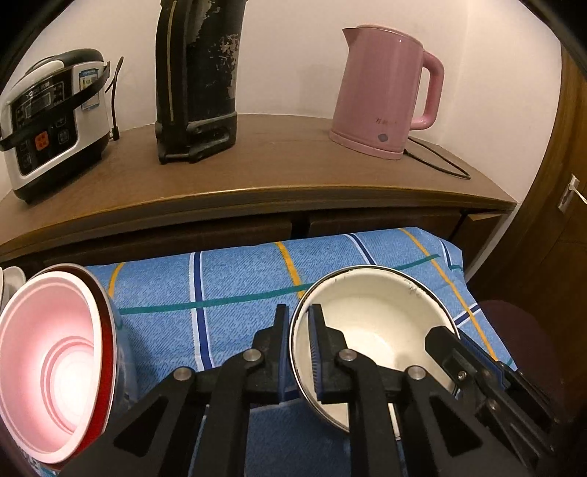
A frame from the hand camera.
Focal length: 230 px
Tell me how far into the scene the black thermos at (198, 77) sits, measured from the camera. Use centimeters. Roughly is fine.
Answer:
Close to 17 centimeters.
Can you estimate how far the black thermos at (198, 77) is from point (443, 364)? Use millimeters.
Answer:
About 314 millimeters.
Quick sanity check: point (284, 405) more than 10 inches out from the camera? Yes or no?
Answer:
No
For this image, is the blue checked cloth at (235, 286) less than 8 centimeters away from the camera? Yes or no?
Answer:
No
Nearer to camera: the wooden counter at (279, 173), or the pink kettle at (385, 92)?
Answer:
It's the wooden counter.
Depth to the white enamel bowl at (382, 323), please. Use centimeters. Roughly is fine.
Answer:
15 centimeters.
